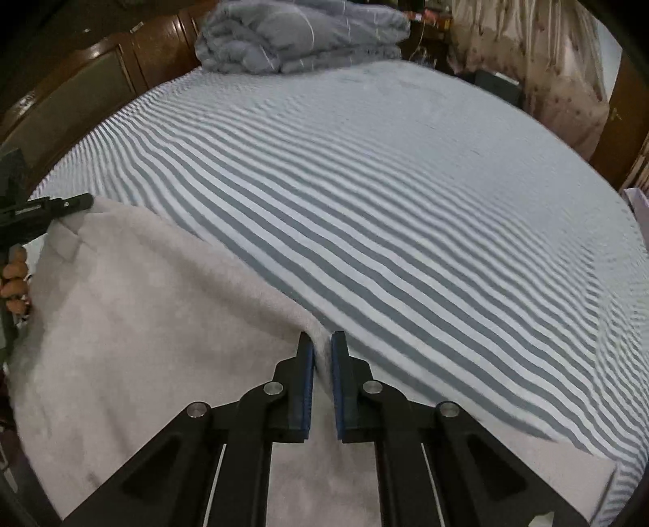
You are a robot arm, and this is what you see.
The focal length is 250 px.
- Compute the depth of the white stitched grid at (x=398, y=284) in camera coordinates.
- I'd need a view that shows the white stitched grid, and this one doesn't.
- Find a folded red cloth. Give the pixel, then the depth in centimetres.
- No folded red cloth in view, so I can't say.
- What's the distance from my viewpoint to point (x=518, y=357)?
- 15.6cm.
- Tell me how far into the scene point (x=352, y=88) sits, measured from the camera.
- 44.6cm.
